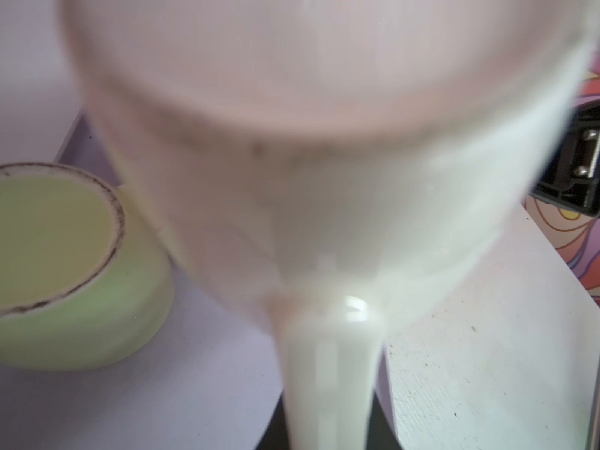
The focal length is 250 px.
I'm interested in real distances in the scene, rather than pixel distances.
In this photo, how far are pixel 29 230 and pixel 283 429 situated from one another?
112 mm

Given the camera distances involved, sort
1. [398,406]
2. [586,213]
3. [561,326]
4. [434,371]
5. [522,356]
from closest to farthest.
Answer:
1. [586,213]
2. [398,406]
3. [434,371]
4. [522,356]
5. [561,326]

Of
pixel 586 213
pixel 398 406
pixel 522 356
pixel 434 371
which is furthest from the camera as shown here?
pixel 522 356

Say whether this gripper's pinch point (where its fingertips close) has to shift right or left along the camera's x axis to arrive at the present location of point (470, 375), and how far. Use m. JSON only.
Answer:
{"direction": "right", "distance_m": 0.178}

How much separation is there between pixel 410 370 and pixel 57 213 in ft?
0.92

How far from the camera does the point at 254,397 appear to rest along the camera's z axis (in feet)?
0.62

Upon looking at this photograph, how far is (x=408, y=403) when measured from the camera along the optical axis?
0.744 feet

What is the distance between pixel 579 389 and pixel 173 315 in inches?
20.06

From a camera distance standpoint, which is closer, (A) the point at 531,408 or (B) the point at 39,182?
(B) the point at 39,182

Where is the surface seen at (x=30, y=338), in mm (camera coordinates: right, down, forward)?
(-99, 39, 105)

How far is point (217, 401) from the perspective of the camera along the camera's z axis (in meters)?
0.18

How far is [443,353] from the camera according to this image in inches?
10.22

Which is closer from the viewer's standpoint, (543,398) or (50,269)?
(50,269)

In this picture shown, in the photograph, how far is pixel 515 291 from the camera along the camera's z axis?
34.0cm

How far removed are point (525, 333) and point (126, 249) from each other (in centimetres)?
44.7

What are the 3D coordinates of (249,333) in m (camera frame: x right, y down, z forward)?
(-0.039, 0.081, 0.206)

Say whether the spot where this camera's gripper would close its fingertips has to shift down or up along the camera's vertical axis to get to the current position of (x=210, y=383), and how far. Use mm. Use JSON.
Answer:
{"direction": "down", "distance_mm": 55}

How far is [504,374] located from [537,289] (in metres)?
0.17

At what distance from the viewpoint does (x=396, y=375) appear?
23.4 centimetres

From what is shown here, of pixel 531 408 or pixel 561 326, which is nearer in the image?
pixel 531 408

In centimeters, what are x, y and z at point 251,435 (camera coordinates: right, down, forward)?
(-3.2, 13.7, 18.1)

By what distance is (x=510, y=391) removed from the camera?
26.9 cm

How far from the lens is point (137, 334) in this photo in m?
0.16

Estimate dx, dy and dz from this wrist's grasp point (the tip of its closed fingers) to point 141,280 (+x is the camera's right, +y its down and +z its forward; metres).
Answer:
(-0.082, -0.025, 0.032)

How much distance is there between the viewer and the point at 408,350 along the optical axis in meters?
0.25

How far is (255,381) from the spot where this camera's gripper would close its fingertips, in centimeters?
12.4

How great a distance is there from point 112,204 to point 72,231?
0.02 meters
